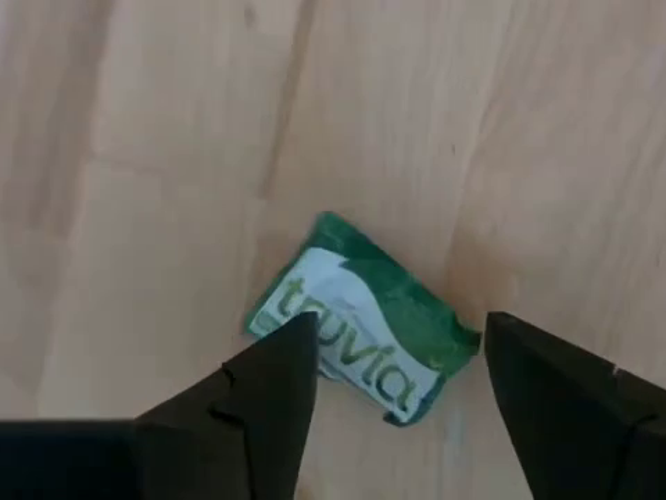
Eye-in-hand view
Question: Find the real distance, not the image one, between the spot at pixel (x=336, y=32) and the spot at pixel (x=255, y=22).
Answer: Straight line: 1.9 centimetres.

Question: What's the camera depth reading for the spot at pixel (x=336, y=32)?
Answer: Estimated at 10.8 centimetres.

Question: depth of the spot at pixel (x=321, y=229)
Answer: That's 10.7 centimetres.

